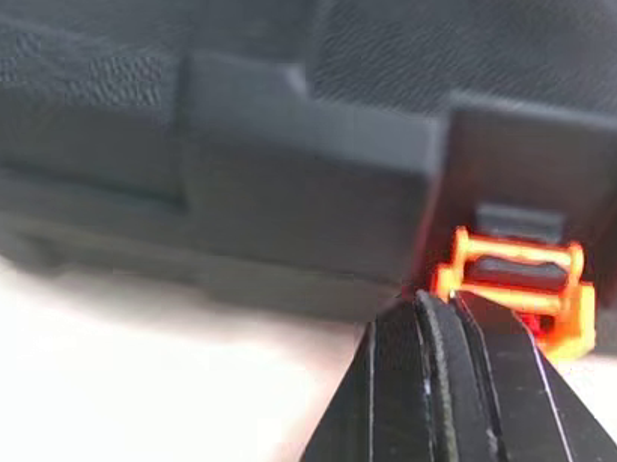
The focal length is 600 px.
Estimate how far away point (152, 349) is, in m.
0.125
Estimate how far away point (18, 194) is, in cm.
10.1
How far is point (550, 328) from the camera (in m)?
0.106
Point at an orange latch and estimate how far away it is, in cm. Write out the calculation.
Pixel: (560, 318)
Endpoints: (455, 239), (593, 319)
Span in the image = √((593 − 455)² + (319 − 239)²) = 160 px
Real span ≈ 2.8 cm
Distance from the camera = focal length × real span / span in the image = 600 × 2.8 / 160 = 10.5 cm
